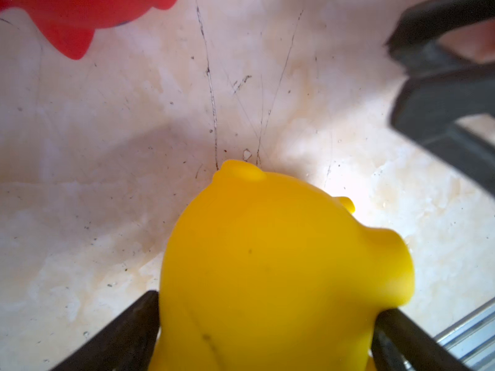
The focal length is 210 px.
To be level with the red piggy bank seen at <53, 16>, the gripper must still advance 4 centimeters.
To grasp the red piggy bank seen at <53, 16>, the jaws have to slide left.
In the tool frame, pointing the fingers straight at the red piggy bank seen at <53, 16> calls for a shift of 8 centimeters left and 11 centimeters up.
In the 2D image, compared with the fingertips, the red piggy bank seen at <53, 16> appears higher.
